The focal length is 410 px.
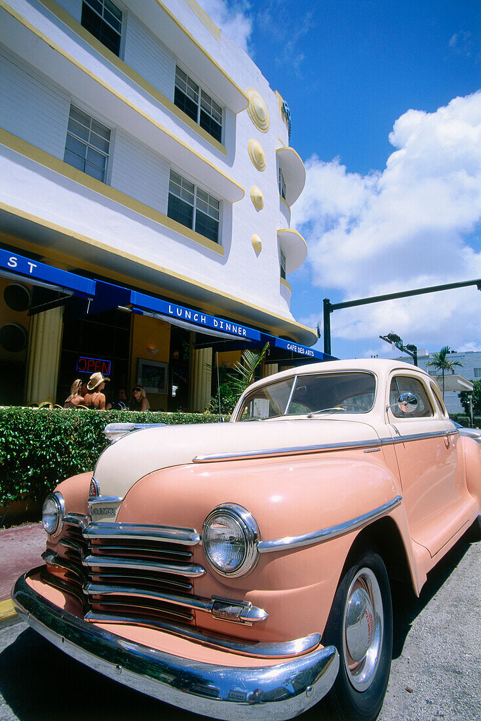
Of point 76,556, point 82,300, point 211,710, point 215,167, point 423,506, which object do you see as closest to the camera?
point 211,710

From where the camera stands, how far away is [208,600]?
1.54 metres

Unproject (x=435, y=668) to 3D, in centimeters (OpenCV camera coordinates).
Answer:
(107, 169, 227)

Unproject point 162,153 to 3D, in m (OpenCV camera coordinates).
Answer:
(-1.82, -4.83, 9.64)

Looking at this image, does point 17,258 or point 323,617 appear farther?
point 17,258

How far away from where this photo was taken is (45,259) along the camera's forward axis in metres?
7.14

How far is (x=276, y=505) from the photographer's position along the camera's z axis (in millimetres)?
1563

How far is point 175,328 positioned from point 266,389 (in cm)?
810

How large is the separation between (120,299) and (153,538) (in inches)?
222

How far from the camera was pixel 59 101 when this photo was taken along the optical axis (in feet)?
25.6

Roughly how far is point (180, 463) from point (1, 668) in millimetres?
1629

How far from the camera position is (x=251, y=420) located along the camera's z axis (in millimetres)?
3217

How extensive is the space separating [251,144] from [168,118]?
3.72 meters

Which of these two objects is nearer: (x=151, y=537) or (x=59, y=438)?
(x=151, y=537)

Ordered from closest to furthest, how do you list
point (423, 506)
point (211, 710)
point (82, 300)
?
1. point (211, 710)
2. point (423, 506)
3. point (82, 300)

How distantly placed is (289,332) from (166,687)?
1246cm

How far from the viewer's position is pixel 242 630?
1.47 m

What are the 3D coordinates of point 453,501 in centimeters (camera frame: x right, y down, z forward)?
(183, 122, 356)

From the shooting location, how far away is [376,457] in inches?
94.8

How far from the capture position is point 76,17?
816 centimetres

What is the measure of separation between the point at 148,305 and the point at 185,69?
7.52 metres

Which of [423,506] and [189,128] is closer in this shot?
[423,506]

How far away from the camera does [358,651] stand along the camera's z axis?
6.08ft
